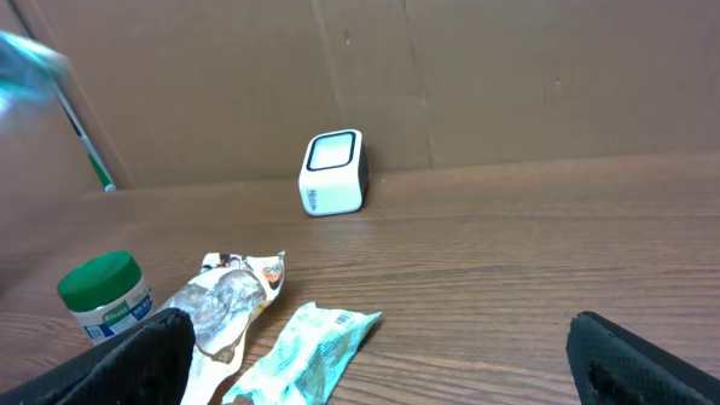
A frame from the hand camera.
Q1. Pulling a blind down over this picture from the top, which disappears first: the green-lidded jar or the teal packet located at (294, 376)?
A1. the green-lidded jar

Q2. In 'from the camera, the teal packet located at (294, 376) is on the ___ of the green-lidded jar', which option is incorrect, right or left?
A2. left

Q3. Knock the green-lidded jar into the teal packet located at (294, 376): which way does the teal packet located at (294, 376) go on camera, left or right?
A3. right

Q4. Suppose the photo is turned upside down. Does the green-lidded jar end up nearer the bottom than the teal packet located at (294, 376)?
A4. yes

